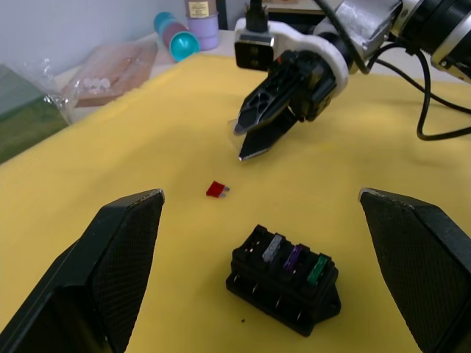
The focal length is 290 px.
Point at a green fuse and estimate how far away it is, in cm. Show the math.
Position in the image: (314, 275)
Opposite edges: (310, 284), (324, 256)
Size in the image = sqrt((324 - 310)**2 + (284 - 256)**2) = 31 px
True size ~ 1.9 cm
Distance = focal length * true size / size in the image = 290 * 1.9 / 31 = 17.8 cm
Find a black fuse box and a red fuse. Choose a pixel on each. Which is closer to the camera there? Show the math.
Black fuse box: at (285, 279), depth ~ 17.8 cm
Red fuse: at (216, 189), depth ~ 28.3 cm
Comparison: 17.8 < 28.3
Closer: black fuse box
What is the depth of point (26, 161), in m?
0.364
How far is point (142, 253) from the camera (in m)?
0.081
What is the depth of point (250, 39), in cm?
28.0
